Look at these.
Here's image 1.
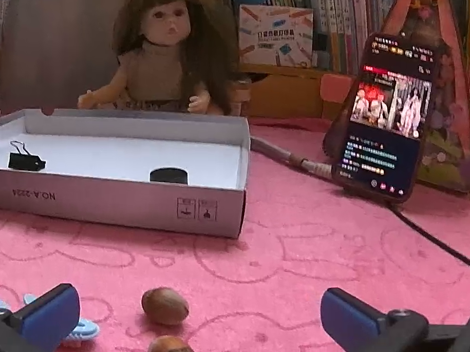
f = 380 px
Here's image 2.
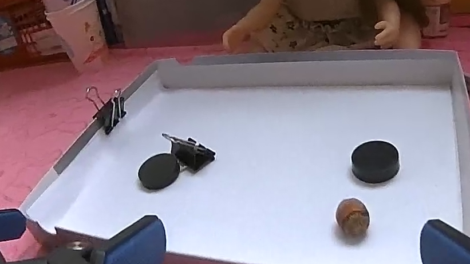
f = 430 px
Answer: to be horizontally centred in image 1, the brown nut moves right.
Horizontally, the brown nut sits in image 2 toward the right.
